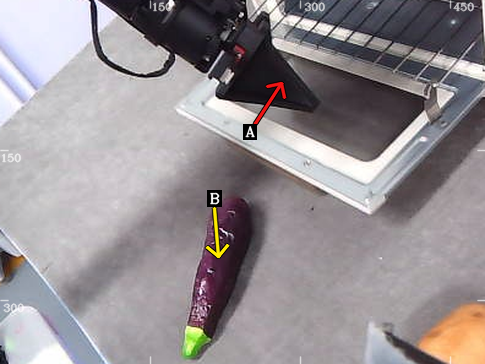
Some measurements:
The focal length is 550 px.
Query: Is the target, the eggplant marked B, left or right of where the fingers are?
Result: The eggplant marked B? right.
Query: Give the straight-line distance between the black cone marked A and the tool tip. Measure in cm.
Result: 37.7 centimeters in a straight line.
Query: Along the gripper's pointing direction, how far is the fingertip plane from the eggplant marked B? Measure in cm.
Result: 37.5 centimeters.
